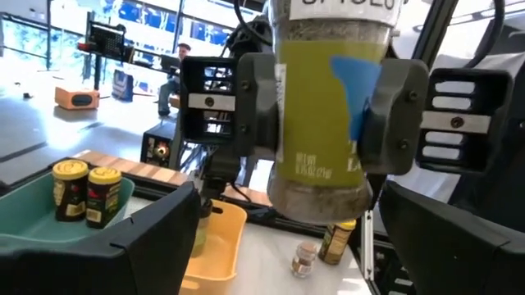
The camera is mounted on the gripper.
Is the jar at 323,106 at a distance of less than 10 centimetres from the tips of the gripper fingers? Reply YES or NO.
YES.
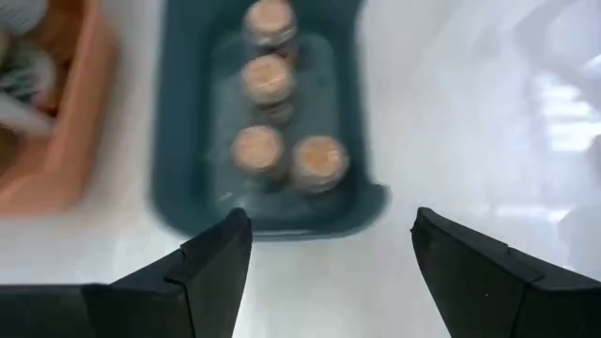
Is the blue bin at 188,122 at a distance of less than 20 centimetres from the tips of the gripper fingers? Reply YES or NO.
YES.
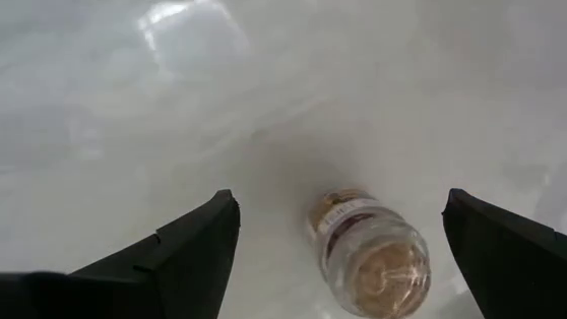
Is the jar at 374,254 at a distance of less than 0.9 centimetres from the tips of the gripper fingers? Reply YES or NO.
NO.
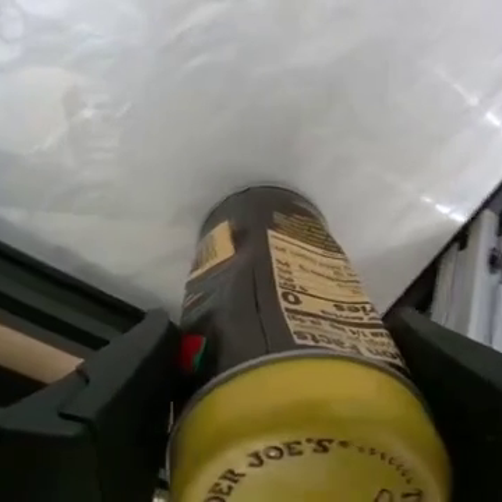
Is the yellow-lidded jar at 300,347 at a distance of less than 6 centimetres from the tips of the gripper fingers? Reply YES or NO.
YES.
